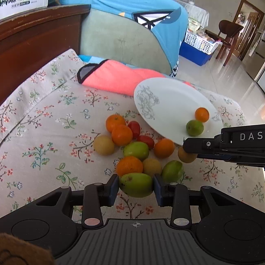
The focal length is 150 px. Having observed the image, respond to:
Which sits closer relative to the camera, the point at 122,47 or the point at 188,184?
the point at 188,184

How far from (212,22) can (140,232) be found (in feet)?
14.059

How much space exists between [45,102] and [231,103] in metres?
0.521

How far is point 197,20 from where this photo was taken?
1.254m

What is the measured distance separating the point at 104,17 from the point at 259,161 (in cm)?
50.4

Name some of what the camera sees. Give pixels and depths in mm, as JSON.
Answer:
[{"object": "green fruit", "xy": [136, 185], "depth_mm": 124}]

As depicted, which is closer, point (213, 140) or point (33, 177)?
point (213, 140)

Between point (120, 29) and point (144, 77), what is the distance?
195mm

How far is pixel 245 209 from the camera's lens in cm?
5.6

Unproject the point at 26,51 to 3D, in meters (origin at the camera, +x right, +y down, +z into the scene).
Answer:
(-0.219, -0.171, 0.225)

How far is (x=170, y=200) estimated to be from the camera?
0.302ft

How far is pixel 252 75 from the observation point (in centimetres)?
216.6

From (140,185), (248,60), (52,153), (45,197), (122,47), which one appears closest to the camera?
(45,197)

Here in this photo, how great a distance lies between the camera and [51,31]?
0.267 metres

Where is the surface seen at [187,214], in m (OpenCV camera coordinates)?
(0.027, 0.040, 0.063)

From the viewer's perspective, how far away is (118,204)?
6.78 inches

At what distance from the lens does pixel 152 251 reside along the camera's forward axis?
42 millimetres

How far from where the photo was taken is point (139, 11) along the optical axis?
0.325 meters
